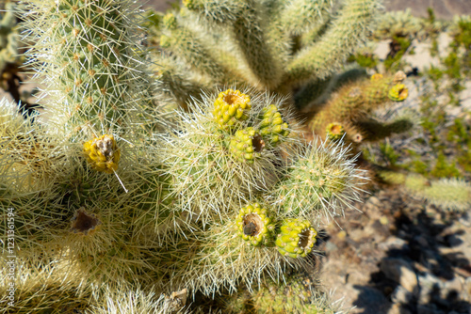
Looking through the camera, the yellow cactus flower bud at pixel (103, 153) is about 21.8 cm away.
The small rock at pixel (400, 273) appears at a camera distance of 50.1 cm.
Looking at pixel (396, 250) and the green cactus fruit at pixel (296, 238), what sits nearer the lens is the green cactus fruit at pixel (296, 238).
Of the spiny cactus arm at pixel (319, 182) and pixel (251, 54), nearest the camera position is the spiny cactus arm at pixel (319, 182).
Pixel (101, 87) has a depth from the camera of 25.1 cm.
